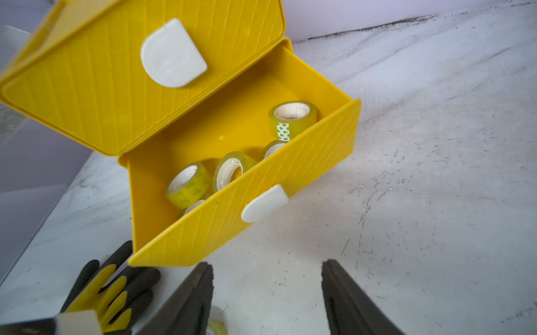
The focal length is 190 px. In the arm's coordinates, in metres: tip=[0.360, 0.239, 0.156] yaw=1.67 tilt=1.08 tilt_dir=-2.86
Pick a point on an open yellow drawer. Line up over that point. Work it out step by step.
Open yellow drawer: at (305, 157)
Spot straight below the gripper: (307, 285)
Error right in the picture ≈ 0.026 m
Error up in the picture ≈ 0.069 m
Picture right, in the arm's axes = (cos(yaw), sin(yaw)) = (cos(1.67), sin(1.67)) = (-0.099, 0.995)
Picture up, in the arm's axes = (-sin(yaw), cos(yaw)) = (-0.995, -0.099)
Move = error right × picture right + error up × picture up = 0.026 × (-0.099, 0.995) + 0.069 × (-0.995, -0.099) = (-0.071, 0.019) m
Target = tip + move = (0.360, 0.239) + (-0.071, 0.019) = (0.289, 0.258) m
Distance to move = √((-0.071)² + 0.019²) = 0.073 m
Already lined up (within 0.02 m)? 0.073 ≥ 0.02, so no
